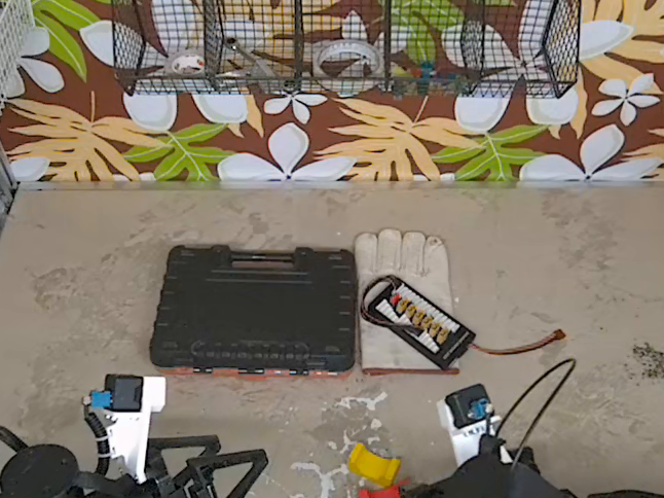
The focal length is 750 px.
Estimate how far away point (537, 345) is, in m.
1.042
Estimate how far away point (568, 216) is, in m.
1.194
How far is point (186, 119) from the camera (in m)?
1.167
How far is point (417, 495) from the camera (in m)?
0.658
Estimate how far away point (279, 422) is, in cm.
96.8
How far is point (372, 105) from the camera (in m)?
1.138
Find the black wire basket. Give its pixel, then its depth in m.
(306, 9), 0.981 m
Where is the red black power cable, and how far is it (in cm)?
(555, 335), 104.6 cm
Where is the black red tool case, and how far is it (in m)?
(220, 312), 1.015 m
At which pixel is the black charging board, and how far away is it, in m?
(432, 332), 1.020 m
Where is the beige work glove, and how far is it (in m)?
(420, 261), 1.112 m
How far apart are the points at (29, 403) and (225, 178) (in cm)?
48.1
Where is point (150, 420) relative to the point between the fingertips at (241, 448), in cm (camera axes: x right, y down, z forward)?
-7.1, -4.0, -6.5
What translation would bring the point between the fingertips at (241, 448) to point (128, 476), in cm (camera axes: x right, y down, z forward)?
-9.0, 1.0, -6.3
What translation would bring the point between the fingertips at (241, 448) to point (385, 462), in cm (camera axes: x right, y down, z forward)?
15.4, 6.7, 20.1
